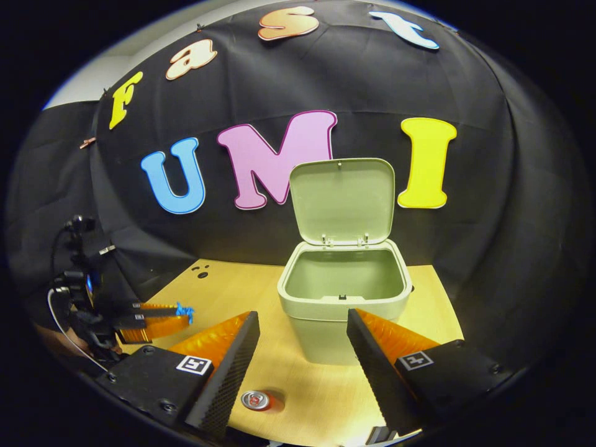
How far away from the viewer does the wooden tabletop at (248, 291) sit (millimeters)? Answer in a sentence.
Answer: The wooden tabletop at (248, 291) lies at roughly 641 millimeters from the camera.
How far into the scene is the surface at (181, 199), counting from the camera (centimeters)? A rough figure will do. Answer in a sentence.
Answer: The z-distance from the camera to the surface at (181, 199) is 66 centimeters.
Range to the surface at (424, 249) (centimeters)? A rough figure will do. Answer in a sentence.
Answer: The surface at (424, 249) sits 56 centimeters from the camera.
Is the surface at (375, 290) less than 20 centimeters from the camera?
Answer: Nope.
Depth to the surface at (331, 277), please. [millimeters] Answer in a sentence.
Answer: Measured from the camera, the surface at (331, 277) is 444 millimeters away.
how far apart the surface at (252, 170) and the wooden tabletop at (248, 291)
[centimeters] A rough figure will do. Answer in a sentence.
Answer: The distance from the surface at (252, 170) to the wooden tabletop at (248, 291) is 45 centimeters.
